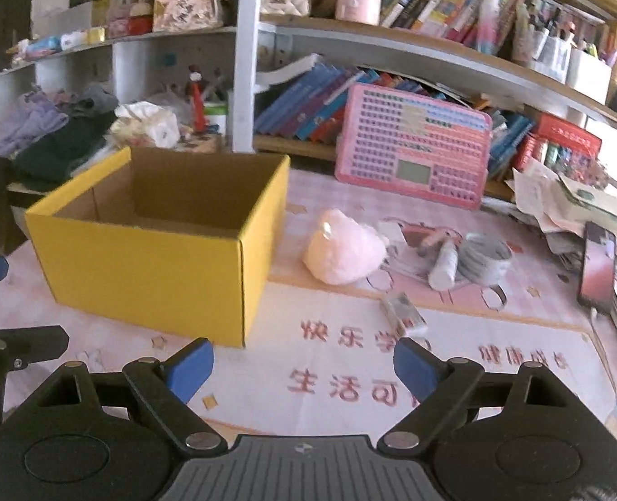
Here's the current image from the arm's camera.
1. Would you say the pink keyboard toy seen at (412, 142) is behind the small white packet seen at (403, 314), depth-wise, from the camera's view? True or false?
True
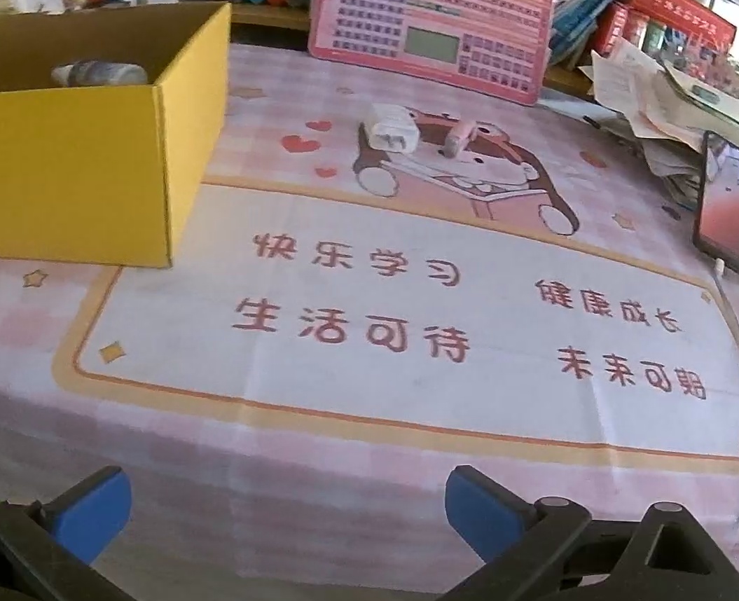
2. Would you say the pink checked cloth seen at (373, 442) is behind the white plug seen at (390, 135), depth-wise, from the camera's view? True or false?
False
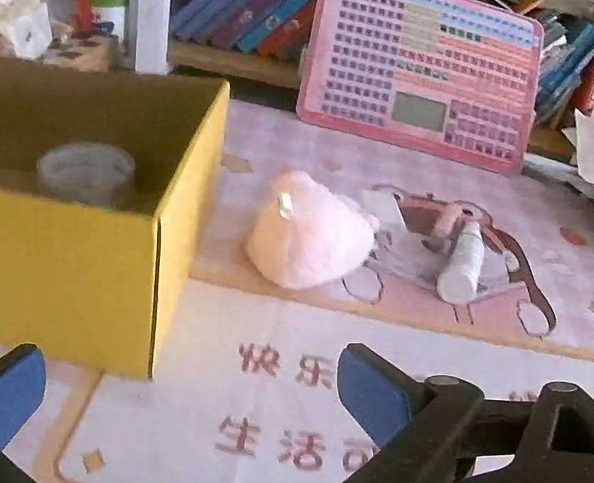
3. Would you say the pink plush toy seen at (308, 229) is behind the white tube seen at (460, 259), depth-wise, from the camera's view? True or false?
False
